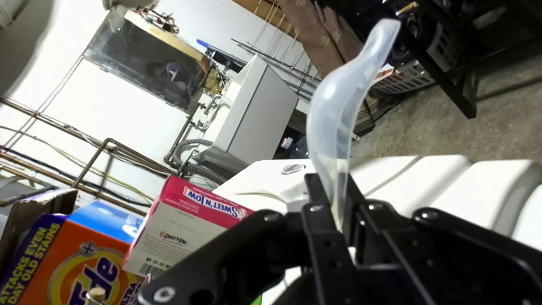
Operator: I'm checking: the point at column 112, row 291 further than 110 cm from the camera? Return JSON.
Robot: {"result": false}
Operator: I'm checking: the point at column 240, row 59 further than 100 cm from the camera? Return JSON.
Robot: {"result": true}
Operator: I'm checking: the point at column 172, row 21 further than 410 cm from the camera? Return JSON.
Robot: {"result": false}
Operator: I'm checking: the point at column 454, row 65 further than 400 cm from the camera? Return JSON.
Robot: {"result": false}
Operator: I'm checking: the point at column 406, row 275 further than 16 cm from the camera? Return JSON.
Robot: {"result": false}
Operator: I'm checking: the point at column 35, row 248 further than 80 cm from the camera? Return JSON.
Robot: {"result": false}
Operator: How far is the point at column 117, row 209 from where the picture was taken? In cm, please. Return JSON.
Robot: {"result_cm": 71.6}
